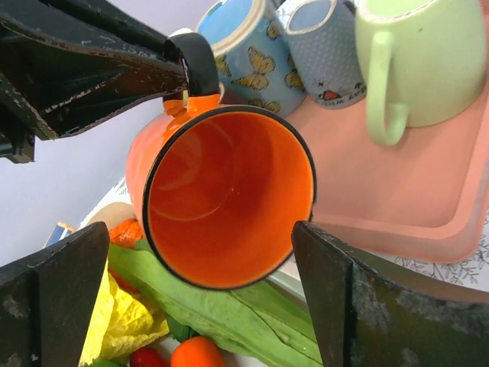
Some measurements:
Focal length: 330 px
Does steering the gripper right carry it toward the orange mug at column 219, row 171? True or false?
true

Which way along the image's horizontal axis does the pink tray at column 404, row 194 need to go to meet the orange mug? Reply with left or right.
left

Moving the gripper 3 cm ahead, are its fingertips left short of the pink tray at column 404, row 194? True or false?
true

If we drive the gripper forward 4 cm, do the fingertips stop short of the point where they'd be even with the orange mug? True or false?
true

